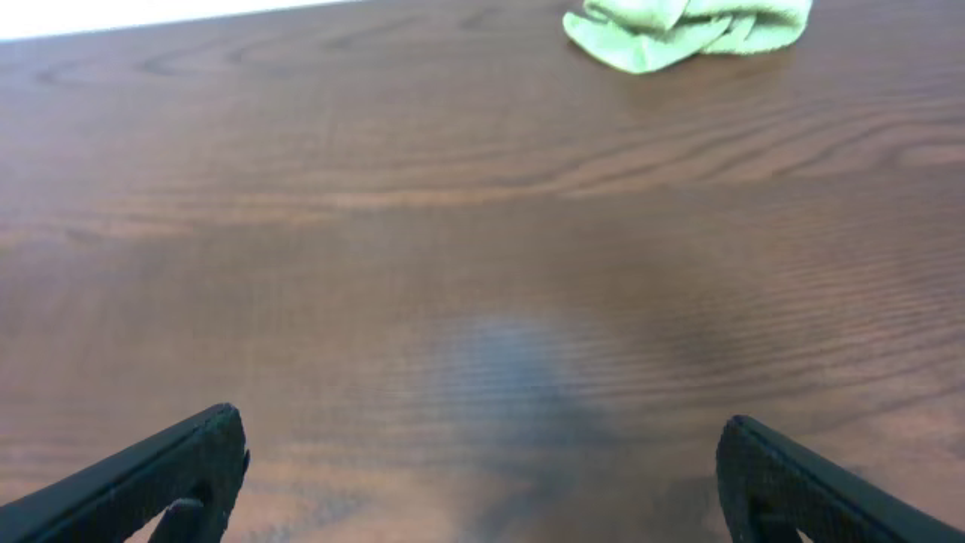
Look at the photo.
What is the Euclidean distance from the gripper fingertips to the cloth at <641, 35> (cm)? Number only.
41.3
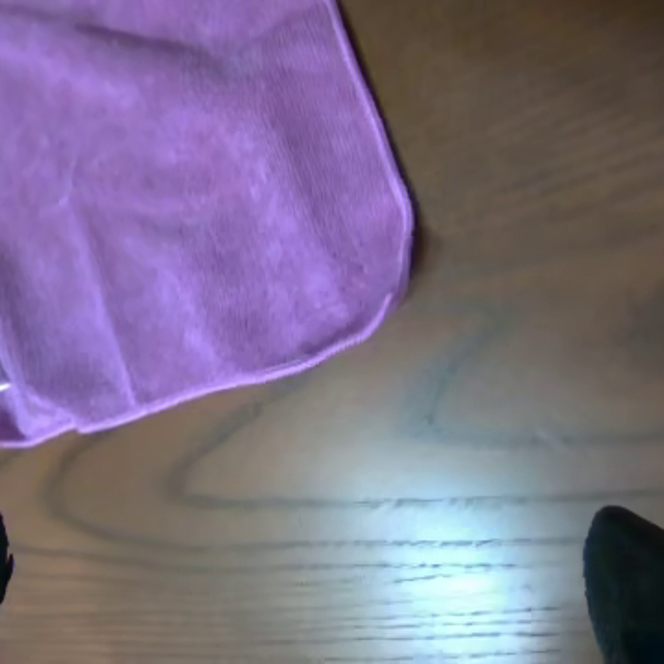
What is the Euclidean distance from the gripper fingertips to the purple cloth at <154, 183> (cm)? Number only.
23.2
